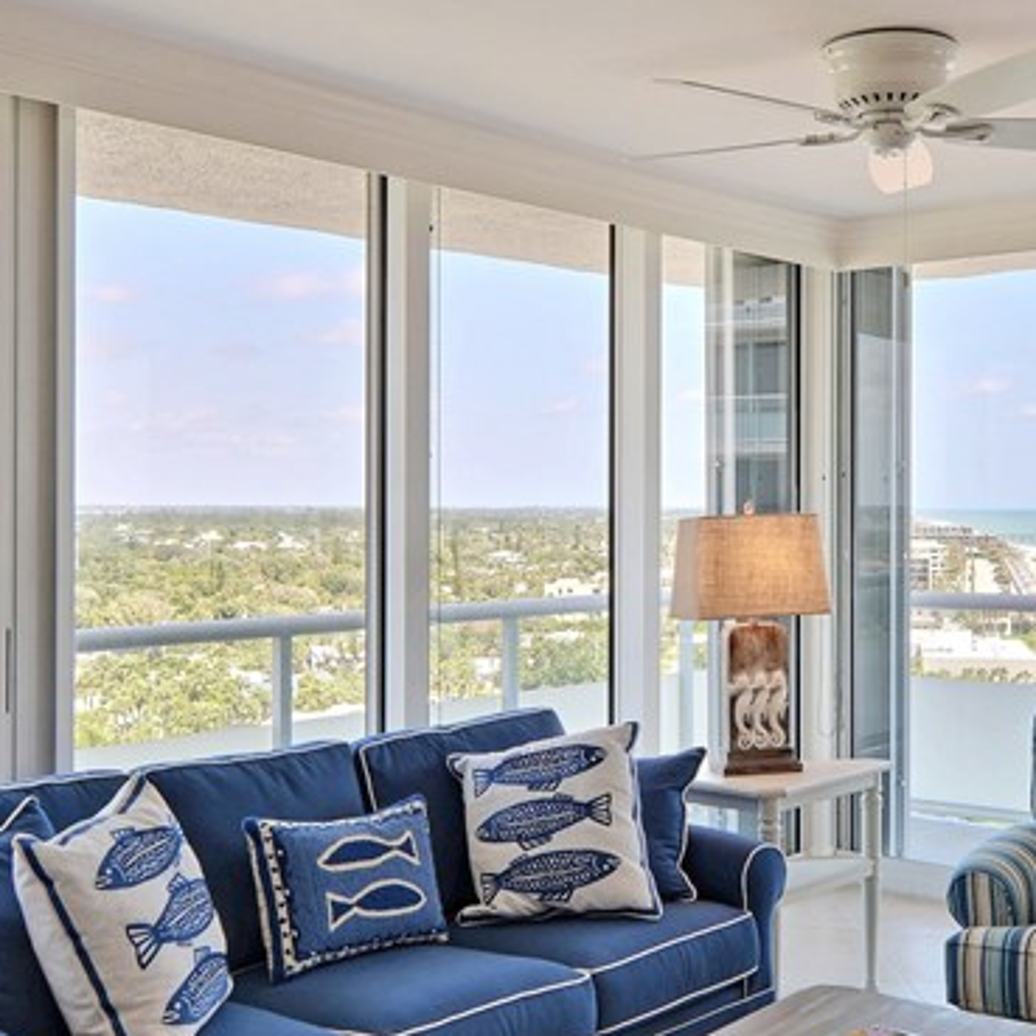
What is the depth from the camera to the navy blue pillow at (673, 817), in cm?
393.4
